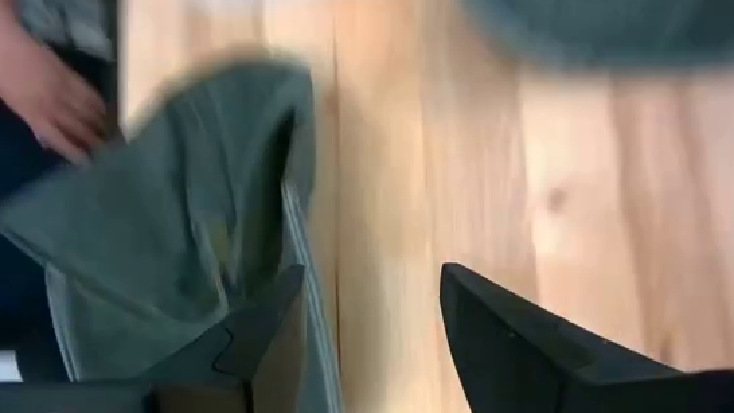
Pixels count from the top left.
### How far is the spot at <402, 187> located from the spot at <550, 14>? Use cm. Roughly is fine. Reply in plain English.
They're about 9 cm apart.

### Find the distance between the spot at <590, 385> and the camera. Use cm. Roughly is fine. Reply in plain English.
Estimated at 6 cm.

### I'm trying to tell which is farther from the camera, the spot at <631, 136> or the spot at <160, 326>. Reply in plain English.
The spot at <160, 326> is the farther one.

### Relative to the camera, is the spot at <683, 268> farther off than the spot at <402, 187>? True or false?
false

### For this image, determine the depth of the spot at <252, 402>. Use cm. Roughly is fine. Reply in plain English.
It's about 6 cm away.

